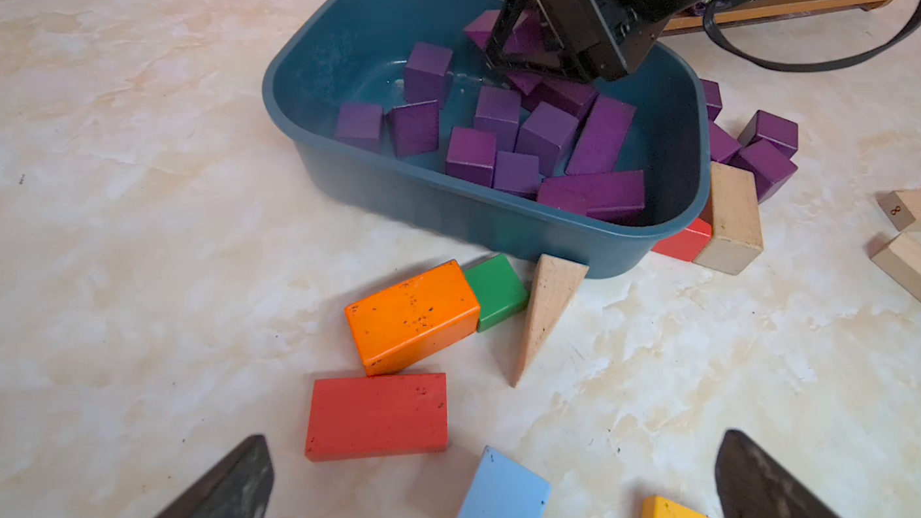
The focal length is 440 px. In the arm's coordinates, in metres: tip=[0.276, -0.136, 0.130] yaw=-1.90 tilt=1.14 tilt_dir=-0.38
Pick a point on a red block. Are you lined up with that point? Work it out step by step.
Red block: at (374, 417)
Going straight down, the gripper lands at: (464, 504)
Error right in the picture: about -0.039 m
Error up in the picture: about 0.031 m
Picture right, in the arm's axes = (cos(yaw), sin(yaw)) = (cos(-1.90), sin(-1.90)) = (-0.323, -0.946)
Picture up, in the arm's axes = (-sin(yaw), cos(yaw)) = (0.946, -0.323)
Move = error right * picture right + error up * picture up = -0.039 * (-0.323, -0.946) + 0.031 * (0.946, -0.323) = (0.042, 0.027) m
New position = tip + move = (0.276, -0.136) + (0.042, 0.027) = (0.318, -0.109) m
Distance to move = sqrt(0.042^2 + 0.027^2) = 0.050 m
Lined up (within 0.02 m)? 0.050 >= 0.02, so no
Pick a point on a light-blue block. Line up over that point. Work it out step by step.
Light-blue block: at (501, 510)
Going straight down, the gripper lands at: (464, 504)
Error right in the picture: about 0.014 m
Error up in the picture: about -0.001 m
Picture right, in the arm's axes = (cos(yaw), sin(yaw)) = (cos(-1.90), sin(-1.90)) = (-0.323, -0.946)
Picture up, in the arm's axes = (-sin(yaw), cos(yaw)) = (0.946, -0.323)
Move = error right * picture right + error up * picture up = 0.014 * (-0.323, -0.946) + (-0.001) * (0.946, -0.323) = (-0.005, -0.013) m
New position = tip + move = (0.276, -0.136) + (-0.005, -0.013) = (0.271, -0.149) m
Distance to move = sqrt((-0.005)^2 + (-0.013)^2) = 0.014 m
Lined up before moving (within 0.02 m)? 0.014 < 0.02, so yes
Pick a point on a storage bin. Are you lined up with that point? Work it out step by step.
Storage bin: at (411, 200)
Going straight down, the gripper lands at: (464, 504)
Error right in the picture: about -0.033 m
Error up in the picture: about 0.129 m
Picture right, in the arm's axes = (cos(yaw), sin(yaw)) = (cos(-1.90), sin(-1.90)) = (-0.323, -0.946)
Picture up, in the arm's axes = (-sin(yaw), cos(yaw)) = (0.946, -0.323)
Move = error right * picture right + error up * picture up = -0.033 * (-0.323, -0.946) + 0.129 * (0.946, -0.323) = (0.133, -0.010) m
New position = tip + move = (0.276, -0.136) + (0.133, -0.010) = (0.409, -0.146) m
Distance to move = sqrt(0.133^2 + (-0.010)^2) = 0.133 m
Lined up (within 0.02 m)? 0.133 >= 0.02, so no
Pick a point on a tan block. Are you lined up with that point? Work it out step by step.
Tan block: at (731, 219)
Going straight down, the gripper lands at: (464, 504)
Error right in the picture: about 0.156 m
Error up in the picture: about 0.135 m
Picture right, in the arm's axes = (cos(yaw), sin(yaw)) = (cos(-1.90), sin(-1.90)) = (-0.323, -0.946)
Picture up, in the arm's axes = (-sin(yaw), cos(yaw)) = (0.946, -0.323)
Move = error right * picture right + error up * picture up = 0.156 * (-0.323, -0.946) + 0.135 * (0.946, -0.323) = (0.077, -0.191) m
New position = tip + move = (0.276, -0.136) + (0.077, -0.191) = (0.353, -0.327) m
Distance to move = sqrt(0.077^2 + (-0.191)^2) = 0.206 m
Lined up (within 0.02 m)? 0.206 >= 0.02, so no
